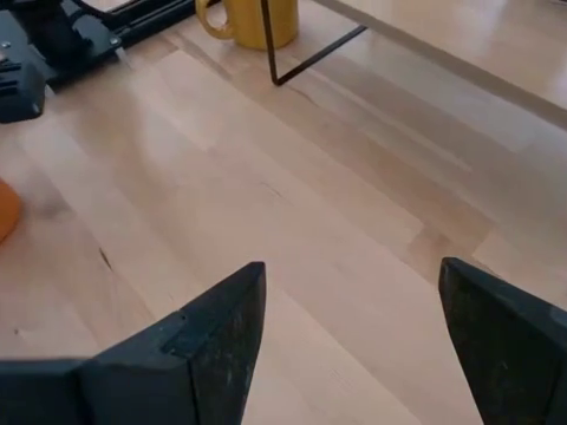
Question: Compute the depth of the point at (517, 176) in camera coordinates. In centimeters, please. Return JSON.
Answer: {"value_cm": 38.2}

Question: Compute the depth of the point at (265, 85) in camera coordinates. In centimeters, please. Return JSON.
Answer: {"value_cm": 49.7}

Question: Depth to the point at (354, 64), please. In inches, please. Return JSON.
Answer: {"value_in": 19.9}

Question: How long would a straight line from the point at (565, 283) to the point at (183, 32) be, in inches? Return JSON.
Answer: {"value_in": 22.7}

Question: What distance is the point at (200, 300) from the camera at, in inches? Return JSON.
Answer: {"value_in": 3.1}

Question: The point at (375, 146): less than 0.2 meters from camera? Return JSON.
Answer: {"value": false}

